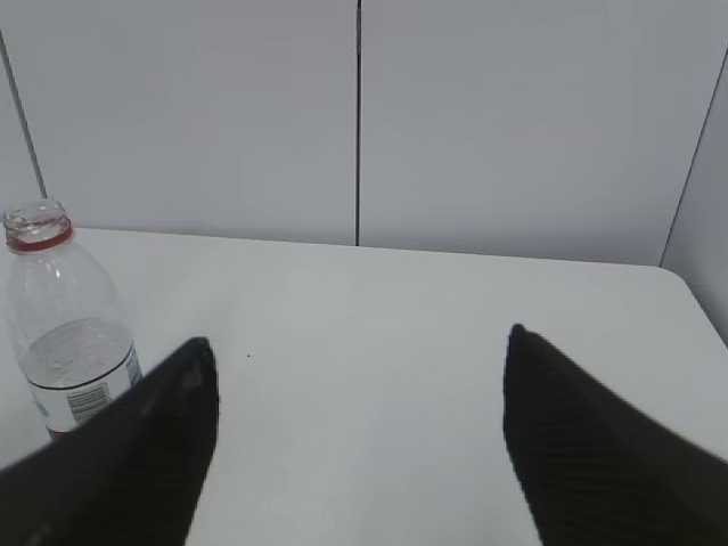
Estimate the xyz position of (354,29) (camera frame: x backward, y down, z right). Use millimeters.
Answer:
(-574, -253, -9)

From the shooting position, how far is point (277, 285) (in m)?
0.627

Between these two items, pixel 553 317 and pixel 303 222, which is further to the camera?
pixel 303 222

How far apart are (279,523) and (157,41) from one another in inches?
19.65

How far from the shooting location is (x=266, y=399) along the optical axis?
0.486 meters

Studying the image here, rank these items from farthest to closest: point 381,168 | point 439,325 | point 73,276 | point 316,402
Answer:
point 381,168 → point 439,325 → point 316,402 → point 73,276

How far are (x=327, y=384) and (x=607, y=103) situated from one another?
419 mm

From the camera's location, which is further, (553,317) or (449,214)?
(449,214)

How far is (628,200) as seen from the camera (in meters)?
0.659

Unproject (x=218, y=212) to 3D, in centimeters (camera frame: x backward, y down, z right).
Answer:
(-71.5, -7.7, -18.7)

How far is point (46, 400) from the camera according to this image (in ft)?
1.089

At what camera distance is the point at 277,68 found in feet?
1.983

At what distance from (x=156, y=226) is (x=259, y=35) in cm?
29.1

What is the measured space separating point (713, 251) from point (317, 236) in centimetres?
45.3

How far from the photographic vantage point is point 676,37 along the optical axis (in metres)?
0.556

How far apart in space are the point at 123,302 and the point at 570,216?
0.521m

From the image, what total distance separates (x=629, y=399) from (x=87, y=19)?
657 mm

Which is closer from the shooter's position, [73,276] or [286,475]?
[73,276]

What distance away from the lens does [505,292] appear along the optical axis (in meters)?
0.617

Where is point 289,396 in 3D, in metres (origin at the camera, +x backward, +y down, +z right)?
(-0.488, 0.106, -0.064)

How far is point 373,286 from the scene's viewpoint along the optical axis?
2.053 ft

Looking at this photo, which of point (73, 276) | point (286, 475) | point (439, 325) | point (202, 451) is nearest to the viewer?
point (202, 451)

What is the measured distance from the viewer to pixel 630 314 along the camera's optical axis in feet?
1.923
